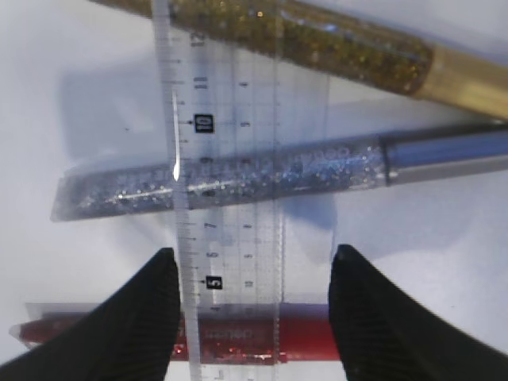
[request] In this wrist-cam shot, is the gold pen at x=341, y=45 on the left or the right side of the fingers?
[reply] right
